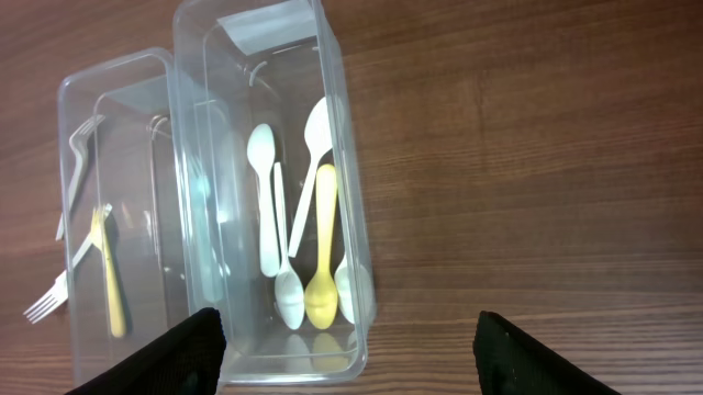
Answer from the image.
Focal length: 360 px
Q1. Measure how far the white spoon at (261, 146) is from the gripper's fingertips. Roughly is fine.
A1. The gap from the gripper tips to the white spoon at (261, 146) is around 31 centimetres.

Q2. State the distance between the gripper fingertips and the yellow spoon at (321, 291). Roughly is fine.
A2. From the end effector fingertips to the yellow spoon at (321, 291) it is 25 centimetres.

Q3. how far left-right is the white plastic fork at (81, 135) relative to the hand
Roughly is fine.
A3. In the left-right direction, the white plastic fork at (81, 135) is displaced from the claw by 27 centimetres to the left.

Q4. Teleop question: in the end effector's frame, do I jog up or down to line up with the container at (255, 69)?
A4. To aim directly at the container at (255, 69), the end effector must shift, in its own frame, up.

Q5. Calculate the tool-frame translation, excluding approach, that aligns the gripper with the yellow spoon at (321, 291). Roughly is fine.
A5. In gripper coordinates, pointing the fingers straight at the yellow spoon at (321, 291) calls for a shift of 3 centimetres to the left and 15 centimetres down.

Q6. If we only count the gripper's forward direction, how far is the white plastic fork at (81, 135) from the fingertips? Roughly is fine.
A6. In the gripper's forward direction, the gap from the tips to the white plastic fork at (81, 135) measures 27 centimetres.

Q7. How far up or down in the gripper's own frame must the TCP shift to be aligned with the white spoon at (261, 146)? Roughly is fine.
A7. For the arm to point straight at the white spoon at (261, 146), its up/down shift in gripper coordinates is 4 centimetres down.

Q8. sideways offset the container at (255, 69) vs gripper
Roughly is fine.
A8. Taken left-right from the claw, the container at (255, 69) is located 11 centimetres to the left.

